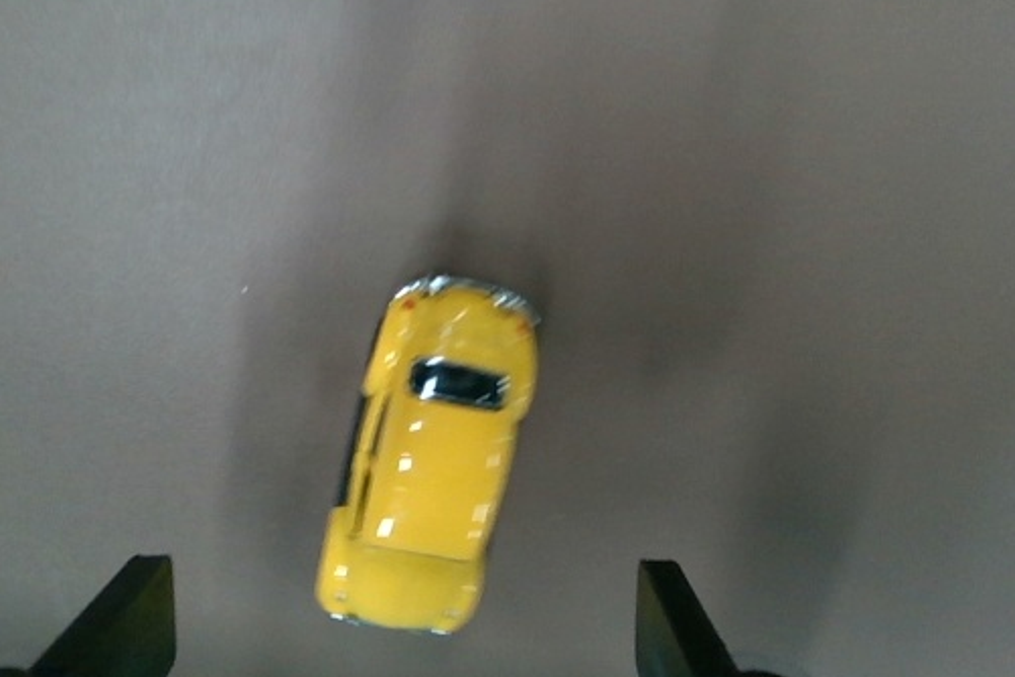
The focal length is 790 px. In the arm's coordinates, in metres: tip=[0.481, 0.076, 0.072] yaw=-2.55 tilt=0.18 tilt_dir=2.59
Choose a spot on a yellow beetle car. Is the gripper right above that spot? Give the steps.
Yellow beetle car: at (448, 380)
Going straight down, the gripper lands at: (406, 493)
Offset right in the picture ≈ 0.011 m
Offset up in the picture ≈ 0.029 m
Picture right, in the arm's axes = (cos(yaw), sin(yaw)) = (cos(-2.55), sin(-2.55)) = (-0.830, -0.558)
Picture up, in the arm's axes = (-sin(yaw), cos(yaw)) = (0.558, -0.830)
Move = offset right × picture right + offset up × picture up = 0.011 × (-0.830, -0.558) + 0.029 × (0.558, -0.830) = (0.007, -0.030) m
Target = tip + move = (0.481, 0.076) + (0.007, -0.030) = (0.488, 0.046) m
Distance to move = √(0.007² + (-0.030)²) = 0.031 m
Lined up (within 0.02 m)? 0.031 ≥ 0.02, so no
